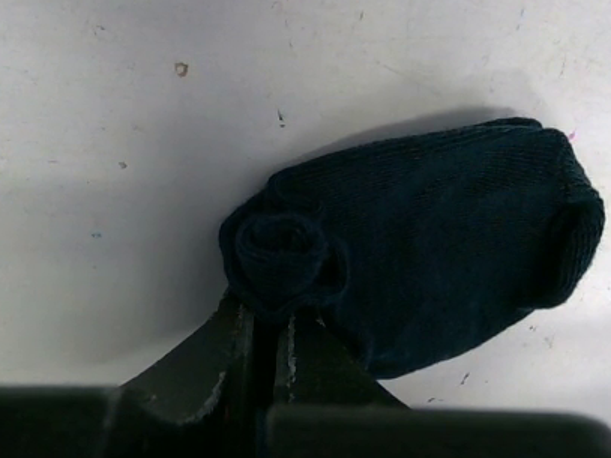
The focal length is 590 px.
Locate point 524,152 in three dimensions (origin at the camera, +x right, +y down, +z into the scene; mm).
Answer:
(57, -20, 152)

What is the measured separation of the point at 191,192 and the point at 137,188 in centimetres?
1.2

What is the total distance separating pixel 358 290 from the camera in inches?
6.04

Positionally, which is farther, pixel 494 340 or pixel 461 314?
pixel 494 340

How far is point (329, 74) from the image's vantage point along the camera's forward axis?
130 mm

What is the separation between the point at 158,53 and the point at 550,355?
0.214m

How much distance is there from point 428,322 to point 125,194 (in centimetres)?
9.2

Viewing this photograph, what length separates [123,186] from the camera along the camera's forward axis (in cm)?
12.3

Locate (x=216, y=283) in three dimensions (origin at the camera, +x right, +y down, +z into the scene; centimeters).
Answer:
(-2.2, 1.4, 14.8)

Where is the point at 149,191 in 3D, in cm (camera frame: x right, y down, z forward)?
(-3.4, -0.8, 12.6)

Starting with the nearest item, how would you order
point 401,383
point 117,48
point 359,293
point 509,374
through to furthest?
point 117,48, point 359,293, point 401,383, point 509,374

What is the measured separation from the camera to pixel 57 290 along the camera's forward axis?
0.423 ft

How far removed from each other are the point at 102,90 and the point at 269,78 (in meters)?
0.034

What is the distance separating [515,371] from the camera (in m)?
0.248

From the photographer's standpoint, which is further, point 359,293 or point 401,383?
point 401,383

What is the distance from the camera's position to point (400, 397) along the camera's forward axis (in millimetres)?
217

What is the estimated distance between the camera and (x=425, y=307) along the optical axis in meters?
0.165

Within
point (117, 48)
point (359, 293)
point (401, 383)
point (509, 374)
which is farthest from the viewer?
point (509, 374)

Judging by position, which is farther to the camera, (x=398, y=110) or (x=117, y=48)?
(x=398, y=110)

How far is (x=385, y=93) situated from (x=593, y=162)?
92 millimetres

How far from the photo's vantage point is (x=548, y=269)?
17.1 cm

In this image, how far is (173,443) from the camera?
0.145 feet

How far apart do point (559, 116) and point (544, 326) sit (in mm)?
100
